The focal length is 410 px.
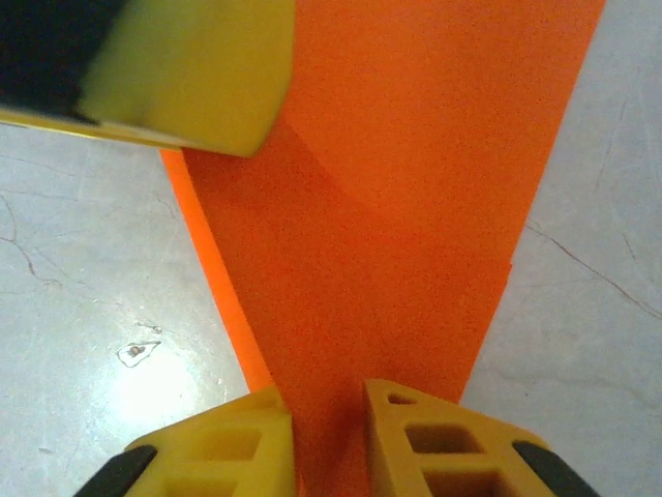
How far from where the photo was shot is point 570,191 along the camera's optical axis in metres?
0.096

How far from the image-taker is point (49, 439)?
0.350 ft

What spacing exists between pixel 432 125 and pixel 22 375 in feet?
0.414

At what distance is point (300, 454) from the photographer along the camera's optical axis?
0.260ft

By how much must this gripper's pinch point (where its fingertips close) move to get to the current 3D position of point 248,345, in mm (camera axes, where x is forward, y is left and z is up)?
(8, 21, 11)

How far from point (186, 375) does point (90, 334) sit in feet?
0.096

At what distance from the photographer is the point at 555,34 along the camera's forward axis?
0.323ft

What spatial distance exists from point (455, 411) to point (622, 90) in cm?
8.6

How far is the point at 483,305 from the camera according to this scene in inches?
3.75

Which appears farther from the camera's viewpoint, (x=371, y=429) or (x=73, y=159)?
(x=73, y=159)

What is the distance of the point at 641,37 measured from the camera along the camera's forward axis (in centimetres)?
9.7

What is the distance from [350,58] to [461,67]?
28 millimetres

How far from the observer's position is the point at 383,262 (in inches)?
3.72

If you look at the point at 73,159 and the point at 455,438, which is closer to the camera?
the point at 455,438

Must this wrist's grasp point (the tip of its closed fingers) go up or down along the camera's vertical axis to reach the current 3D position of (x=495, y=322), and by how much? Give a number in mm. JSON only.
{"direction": "up", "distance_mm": 18}

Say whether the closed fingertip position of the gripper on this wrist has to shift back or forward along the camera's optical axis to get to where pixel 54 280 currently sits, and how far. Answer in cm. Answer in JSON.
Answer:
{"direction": "forward", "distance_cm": 1.8}

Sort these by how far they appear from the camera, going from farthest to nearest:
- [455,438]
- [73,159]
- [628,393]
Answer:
[73,159]
[628,393]
[455,438]

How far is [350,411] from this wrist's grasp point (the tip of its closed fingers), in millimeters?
7

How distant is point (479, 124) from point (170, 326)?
0.093 meters

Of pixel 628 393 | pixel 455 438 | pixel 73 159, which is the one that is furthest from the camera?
pixel 73 159

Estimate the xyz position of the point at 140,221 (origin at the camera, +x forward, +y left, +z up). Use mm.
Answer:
(109, 50, 8)

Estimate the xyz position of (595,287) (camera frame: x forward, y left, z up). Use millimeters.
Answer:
(94, -63, -9)

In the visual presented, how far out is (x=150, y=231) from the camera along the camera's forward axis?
108 mm

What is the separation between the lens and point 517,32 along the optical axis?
0.099m

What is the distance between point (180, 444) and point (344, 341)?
39mm

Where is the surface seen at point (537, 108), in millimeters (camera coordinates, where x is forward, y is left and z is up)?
(98, -51, 34)
